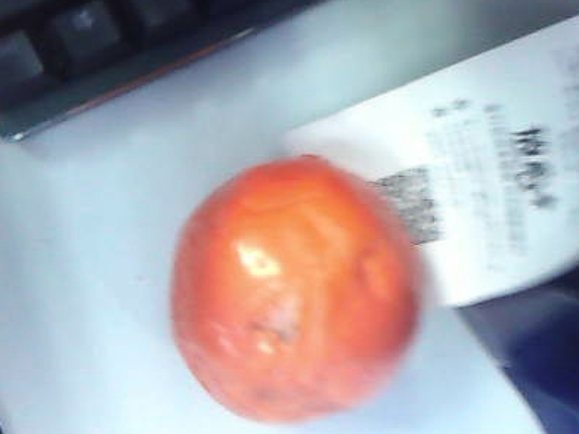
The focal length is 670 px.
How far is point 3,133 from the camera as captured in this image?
0.217m

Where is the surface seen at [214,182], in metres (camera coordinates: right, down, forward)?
(-0.027, -0.013, 0.245)

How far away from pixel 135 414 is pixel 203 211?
0.263 feet

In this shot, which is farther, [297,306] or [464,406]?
[464,406]

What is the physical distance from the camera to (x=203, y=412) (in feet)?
0.783

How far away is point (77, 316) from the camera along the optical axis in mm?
232

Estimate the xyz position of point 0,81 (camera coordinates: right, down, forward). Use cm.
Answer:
(-8.5, -4.0, 20.3)

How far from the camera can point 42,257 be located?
0.230 m

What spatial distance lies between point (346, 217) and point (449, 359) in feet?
0.348

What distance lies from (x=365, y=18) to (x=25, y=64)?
0.126 meters

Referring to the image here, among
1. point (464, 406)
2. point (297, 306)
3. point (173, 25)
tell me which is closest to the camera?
point (297, 306)

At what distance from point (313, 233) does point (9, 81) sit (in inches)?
4.04

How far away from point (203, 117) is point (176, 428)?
110 mm

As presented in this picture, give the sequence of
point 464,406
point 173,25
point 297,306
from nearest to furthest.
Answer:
point 297,306 < point 173,25 < point 464,406

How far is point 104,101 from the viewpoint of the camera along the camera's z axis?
0.237 m

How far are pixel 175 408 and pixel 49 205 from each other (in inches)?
3.20

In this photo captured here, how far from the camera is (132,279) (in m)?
0.236

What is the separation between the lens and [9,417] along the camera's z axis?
225 millimetres

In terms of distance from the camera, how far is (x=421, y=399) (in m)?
0.257

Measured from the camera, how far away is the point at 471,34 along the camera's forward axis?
0.885 feet

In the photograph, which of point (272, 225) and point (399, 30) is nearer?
point (272, 225)

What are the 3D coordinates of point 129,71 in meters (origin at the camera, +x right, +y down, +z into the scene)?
(-0.052, -0.048, 0.222)

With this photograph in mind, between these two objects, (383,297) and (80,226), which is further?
(80,226)
